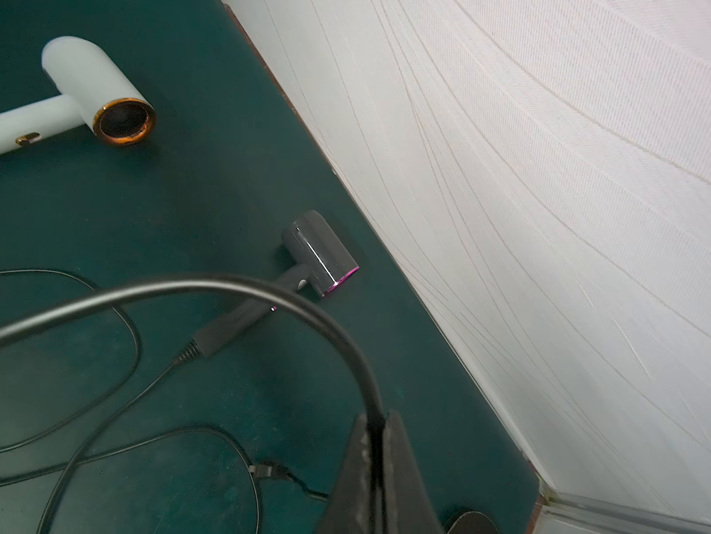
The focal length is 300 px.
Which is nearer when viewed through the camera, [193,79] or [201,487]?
[201,487]

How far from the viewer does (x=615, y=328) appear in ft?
1.201

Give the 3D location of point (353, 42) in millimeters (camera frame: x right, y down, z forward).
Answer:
(-2, -342, 483)

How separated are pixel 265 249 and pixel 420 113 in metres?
0.315

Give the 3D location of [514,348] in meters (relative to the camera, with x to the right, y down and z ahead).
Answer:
(0.269, 0.127, 0.491)

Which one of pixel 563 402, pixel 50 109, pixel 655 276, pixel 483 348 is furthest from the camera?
pixel 483 348

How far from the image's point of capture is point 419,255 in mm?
565

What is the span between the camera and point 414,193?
1.702 ft

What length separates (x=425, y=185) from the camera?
0.497 m

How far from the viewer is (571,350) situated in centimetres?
42.1

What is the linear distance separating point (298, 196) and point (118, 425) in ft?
1.258

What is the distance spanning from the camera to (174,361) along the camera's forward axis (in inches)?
15.14

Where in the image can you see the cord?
(258, 287)

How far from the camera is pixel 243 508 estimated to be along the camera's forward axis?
368mm

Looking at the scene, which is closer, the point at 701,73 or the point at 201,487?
the point at 701,73

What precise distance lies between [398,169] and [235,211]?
0.283 m

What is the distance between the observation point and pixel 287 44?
59.5 centimetres

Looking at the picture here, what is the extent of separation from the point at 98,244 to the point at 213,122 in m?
0.259
